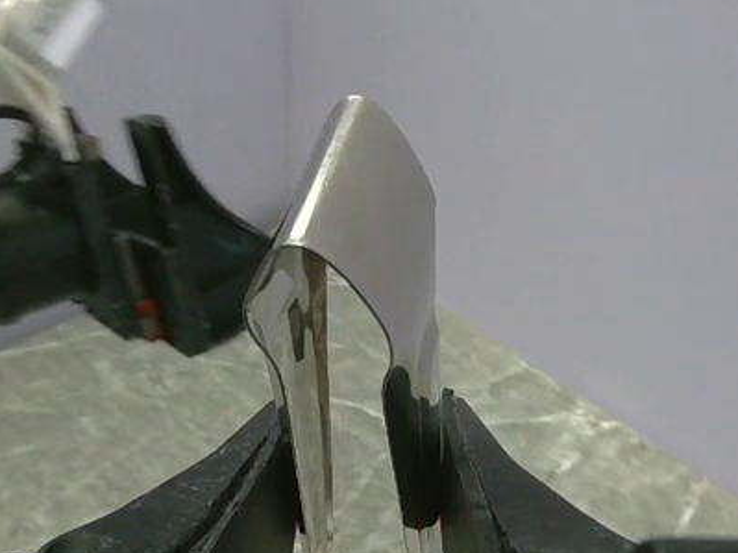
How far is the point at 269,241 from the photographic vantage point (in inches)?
13.37

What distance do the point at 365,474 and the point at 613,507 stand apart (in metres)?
0.20

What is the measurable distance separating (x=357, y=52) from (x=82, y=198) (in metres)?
0.48

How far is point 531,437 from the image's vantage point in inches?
24.40

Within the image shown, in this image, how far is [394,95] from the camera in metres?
0.71

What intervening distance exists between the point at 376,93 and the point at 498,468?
66.4 cm

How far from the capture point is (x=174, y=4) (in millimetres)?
701

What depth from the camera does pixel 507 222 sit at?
2.179 ft

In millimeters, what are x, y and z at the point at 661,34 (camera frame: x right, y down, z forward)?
(198, -163, 493)

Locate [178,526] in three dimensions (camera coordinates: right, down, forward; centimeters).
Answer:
(-2.1, 2.8, 8.1)

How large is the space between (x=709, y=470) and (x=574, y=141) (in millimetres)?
296

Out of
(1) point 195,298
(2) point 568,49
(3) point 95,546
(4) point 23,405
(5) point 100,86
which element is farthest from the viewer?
(5) point 100,86

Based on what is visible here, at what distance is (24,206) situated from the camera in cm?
30.4

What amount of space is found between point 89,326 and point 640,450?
1.739ft

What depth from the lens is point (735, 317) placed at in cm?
52.9

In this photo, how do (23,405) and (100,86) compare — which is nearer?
(23,405)

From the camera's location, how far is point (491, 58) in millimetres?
609

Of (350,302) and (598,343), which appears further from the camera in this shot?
(350,302)

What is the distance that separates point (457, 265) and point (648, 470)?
266 mm

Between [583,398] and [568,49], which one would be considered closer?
[568,49]

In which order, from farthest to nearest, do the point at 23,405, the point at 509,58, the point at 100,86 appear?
the point at 100,86 > the point at 23,405 > the point at 509,58

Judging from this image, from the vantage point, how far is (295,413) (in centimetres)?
10.8

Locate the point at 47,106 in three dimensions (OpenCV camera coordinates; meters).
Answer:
(-0.126, -0.066, 0.293)
